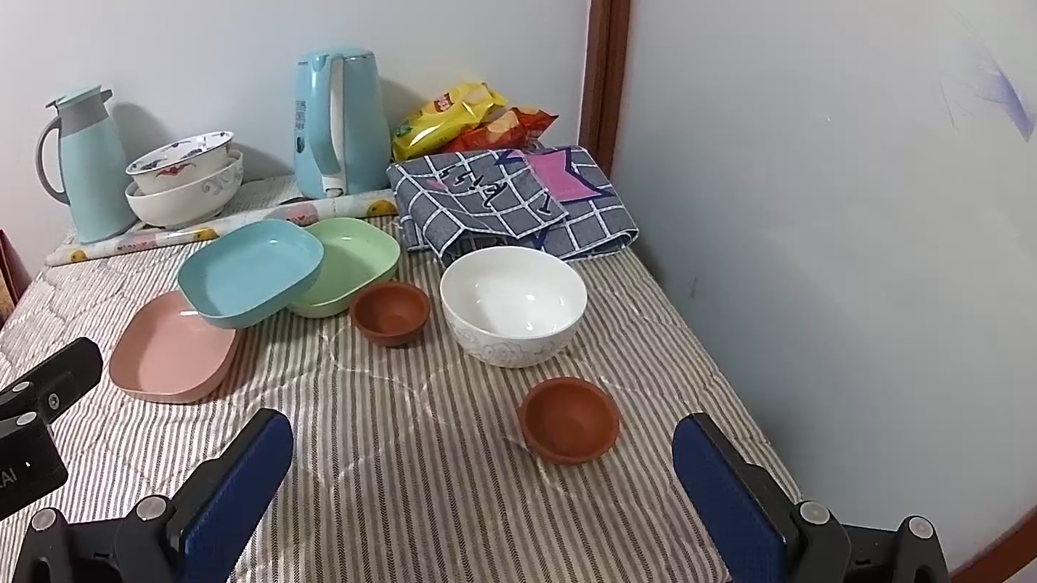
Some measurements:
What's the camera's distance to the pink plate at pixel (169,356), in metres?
0.36 metres.

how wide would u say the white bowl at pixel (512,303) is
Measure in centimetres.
Looks like 12 centimetres.

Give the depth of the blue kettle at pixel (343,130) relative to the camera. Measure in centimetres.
About 54 centimetres.

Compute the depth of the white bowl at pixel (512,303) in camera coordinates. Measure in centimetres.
Looks like 42 centimetres.

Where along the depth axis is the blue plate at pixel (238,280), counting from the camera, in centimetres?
Roughly 41 centimetres.

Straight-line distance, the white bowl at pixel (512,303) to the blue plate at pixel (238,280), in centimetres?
Just about 28 centimetres.

